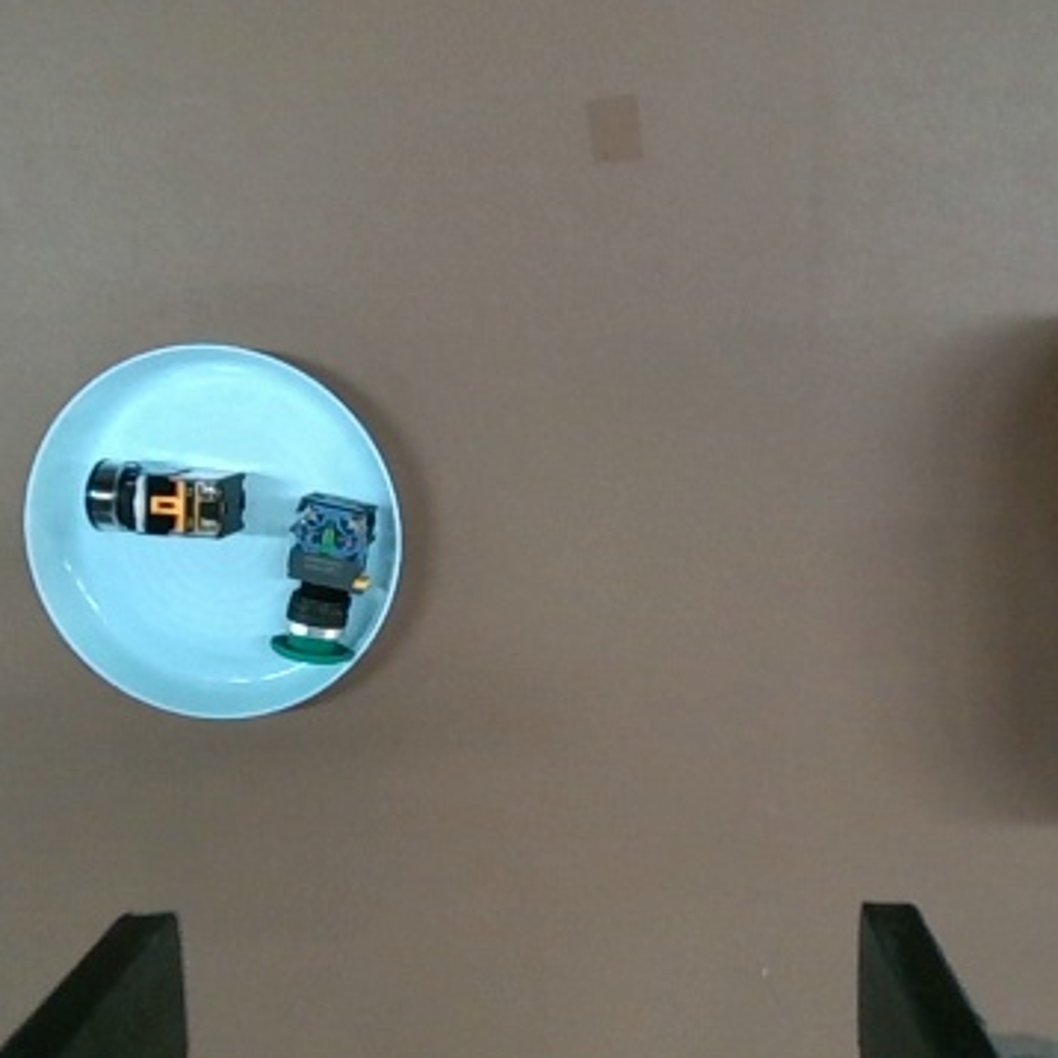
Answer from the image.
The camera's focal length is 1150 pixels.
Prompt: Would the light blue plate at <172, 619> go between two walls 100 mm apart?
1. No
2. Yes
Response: 1.

